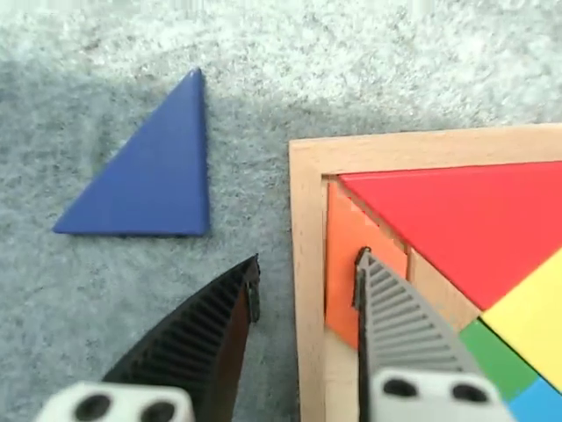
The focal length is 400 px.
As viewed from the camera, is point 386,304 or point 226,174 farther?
point 226,174

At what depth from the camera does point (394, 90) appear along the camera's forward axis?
0.389ft

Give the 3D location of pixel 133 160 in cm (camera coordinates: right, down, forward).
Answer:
(-4.2, -1.4, 11.4)

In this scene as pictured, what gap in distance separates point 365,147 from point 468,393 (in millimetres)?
67

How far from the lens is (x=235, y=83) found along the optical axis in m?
0.117

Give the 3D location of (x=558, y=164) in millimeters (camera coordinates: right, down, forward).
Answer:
(82, -14, 117)

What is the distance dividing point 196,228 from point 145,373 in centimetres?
4.8

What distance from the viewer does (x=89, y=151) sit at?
0.400ft

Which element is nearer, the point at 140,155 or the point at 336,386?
the point at 140,155

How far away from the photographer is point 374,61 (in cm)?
11.6

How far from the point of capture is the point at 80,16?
110 millimetres

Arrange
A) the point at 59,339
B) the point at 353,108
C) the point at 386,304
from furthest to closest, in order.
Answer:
the point at 59,339 → the point at 353,108 → the point at 386,304

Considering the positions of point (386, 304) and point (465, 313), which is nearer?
point (386, 304)

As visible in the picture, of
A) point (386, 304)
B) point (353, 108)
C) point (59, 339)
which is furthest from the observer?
point (59, 339)

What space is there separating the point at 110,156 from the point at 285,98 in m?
0.057

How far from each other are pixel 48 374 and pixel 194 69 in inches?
4.87

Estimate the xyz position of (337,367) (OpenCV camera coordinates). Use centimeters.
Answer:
(2.1, 5.7, 14.6)

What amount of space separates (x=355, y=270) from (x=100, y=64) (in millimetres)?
97

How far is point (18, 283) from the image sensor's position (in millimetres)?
135

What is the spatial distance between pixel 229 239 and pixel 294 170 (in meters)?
0.034

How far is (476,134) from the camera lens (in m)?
0.115

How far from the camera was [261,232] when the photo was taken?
0.433ft

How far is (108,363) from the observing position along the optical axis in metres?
0.147
